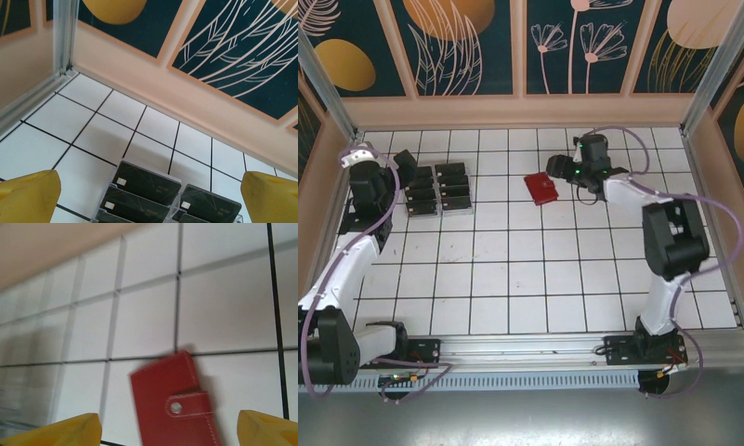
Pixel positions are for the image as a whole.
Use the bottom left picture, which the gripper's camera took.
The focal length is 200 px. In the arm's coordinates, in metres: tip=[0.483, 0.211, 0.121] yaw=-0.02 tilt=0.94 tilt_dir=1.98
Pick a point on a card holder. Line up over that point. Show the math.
Card holder: at (176, 417)
Where the gripper would land: (227, 422)
Gap right in the picture ≈ -0.040 m
Gap up in the picture ≈ 0.005 m
Picture right, in the arm's axes = (cos(yaw), sin(yaw)) = (cos(-0.02), sin(-0.02)) = (1.000, -0.020)
Picture up, in the arm's axes = (-sin(yaw), cos(yaw)) = (0.020, 1.000)
Move = gap right × picture right + gap up × picture up = -0.040 × (1.000, -0.020) + 0.005 × (0.020, 1.000) = (-0.040, 0.006) m
New position = tip + move = (0.483, 0.211) + (-0.040, 0.006) = (0.443, 0.217) m
Length of the move = √((-0.040)² + 0.006²) = 0.040 m
Lined up to begin with (within 0.02 m)? 0.040 ≥ 0.02, so no
